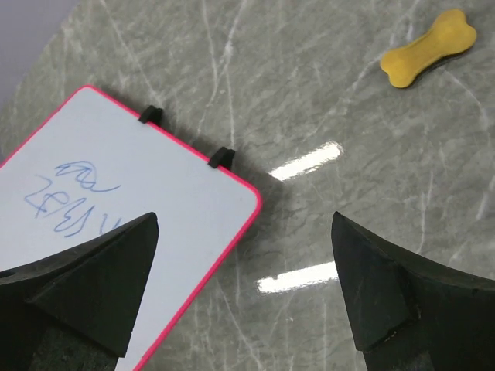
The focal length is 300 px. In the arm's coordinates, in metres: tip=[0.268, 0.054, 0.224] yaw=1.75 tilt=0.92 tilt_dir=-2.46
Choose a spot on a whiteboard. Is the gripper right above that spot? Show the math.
Whiteboard: pixel (95, 169)
Spot straight below the gripper: (356, 182)
Error right in the image ≈ -0.346 m
Error up in the image ≈ 0.009 m
Image right, in the arm's axes = (cos(yaw), sin(yaw)) = (cos(1.75), sin(1.75)) = (-0.178, 0.984)
Image up, in the arm's axes = (-sin(yaw), cos(yaw)) = (-0.984, -0.178)
Move = error right × image right + error up × image up = -0.346 × (-0.178, 0.984) + 0.009 × (-0.984, -0.178) = (0.053, -0.342) m
Target = tip + move = (0.268, 0.054) + (0.053, -0.342) = (0.321, -0.288) m
Length of the move = √(0.053² + (-0.342)²) = 0.346 m
Lined up (within 0.02 m)? 0.346 ≥ 0.02, so no
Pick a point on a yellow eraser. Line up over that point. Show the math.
Yellow eraser: pixel (451, 36)
Spot straight below the gripper: (356, 182)
Error right in the image ≈ 0.081 m
Error up in the image ≈ 0.133 m
Image right, in the arm's axes = (cos(yaw), sin(yaw)) = (cos(1.75), sin(1.75)) = (-0.178, 0.984)
Image up, in the arm's axes = (-sin(yaw), cos(yaw)) = (-0.984, -0.178)
Move = error right × image right + error up × image up = 0.081 × (-0.178, 0.984) + 0.133 × (-0.984, -0.178) = (-0.145, 0.056) m
Target = tip + move = (0.268, 0.054) + (-0.145, 0.056) = (0.123, 0.110) m
Length of the move = √((-0.145)² + 0.056²) = 0.155 m
Lined up to begin with (within 0.02 m)? 0.155 ≥ 0.02, so no
